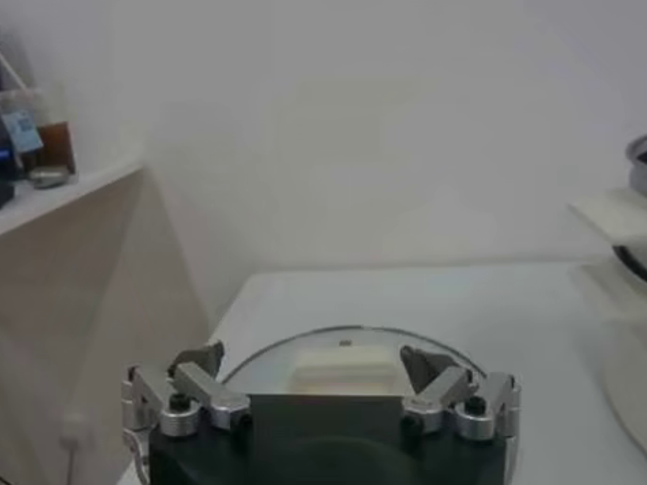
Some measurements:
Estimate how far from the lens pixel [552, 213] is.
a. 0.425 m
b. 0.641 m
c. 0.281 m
b
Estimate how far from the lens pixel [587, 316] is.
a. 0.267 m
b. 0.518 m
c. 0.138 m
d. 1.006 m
b
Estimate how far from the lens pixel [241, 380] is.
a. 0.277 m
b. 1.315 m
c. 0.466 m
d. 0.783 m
c
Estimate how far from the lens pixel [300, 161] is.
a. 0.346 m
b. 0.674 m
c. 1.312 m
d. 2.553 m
b
